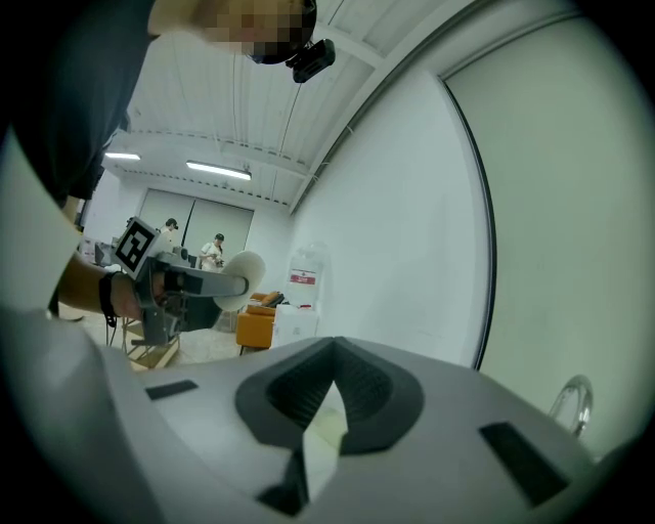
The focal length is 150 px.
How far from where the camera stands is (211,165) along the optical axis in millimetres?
2020

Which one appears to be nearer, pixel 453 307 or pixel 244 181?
pixel 453 307

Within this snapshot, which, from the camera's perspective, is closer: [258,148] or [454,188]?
[454,188]

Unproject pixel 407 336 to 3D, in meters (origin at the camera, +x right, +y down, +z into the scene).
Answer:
(0.269, 0.263, 0.472)

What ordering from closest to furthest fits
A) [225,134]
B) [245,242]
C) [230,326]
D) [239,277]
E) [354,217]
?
[239,277], [354,217], [225,134], [230,326], [245,242]

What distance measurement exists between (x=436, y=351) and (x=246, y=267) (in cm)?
52.8

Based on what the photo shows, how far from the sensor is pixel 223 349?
162.3 cm

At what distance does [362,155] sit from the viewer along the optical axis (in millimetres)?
1097

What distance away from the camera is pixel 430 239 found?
47.6 cm

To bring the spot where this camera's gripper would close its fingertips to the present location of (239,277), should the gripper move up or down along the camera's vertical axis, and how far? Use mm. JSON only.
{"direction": "up", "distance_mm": 30}

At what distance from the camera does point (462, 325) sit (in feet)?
1.052

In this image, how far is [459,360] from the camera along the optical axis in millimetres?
295

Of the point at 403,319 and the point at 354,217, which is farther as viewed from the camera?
the point at 354,217

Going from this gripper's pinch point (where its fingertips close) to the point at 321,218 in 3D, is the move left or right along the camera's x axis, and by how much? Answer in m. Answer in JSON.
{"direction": "left", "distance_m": 0.087}

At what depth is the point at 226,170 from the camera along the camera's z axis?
213.3cm

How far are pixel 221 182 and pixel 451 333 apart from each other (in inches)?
192.44

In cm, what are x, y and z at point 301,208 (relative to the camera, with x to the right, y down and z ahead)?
(-63.8, -115.8, 329.1)

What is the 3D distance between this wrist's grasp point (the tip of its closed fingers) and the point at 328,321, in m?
1.002

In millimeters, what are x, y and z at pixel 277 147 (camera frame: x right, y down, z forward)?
(-821, -1768, 2042)

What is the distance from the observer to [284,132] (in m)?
1.733

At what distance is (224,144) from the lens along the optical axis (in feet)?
6.201

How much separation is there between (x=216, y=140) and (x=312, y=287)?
8.529 ft

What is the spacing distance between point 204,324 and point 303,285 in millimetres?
1002

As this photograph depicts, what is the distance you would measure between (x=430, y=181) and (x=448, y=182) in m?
0.086

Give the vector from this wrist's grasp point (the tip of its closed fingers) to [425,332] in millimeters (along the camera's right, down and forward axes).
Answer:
(307, 173, 311)

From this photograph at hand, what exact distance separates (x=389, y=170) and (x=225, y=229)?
4.408m

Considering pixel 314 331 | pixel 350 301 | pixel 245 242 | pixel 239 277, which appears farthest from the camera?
pixel 245 242
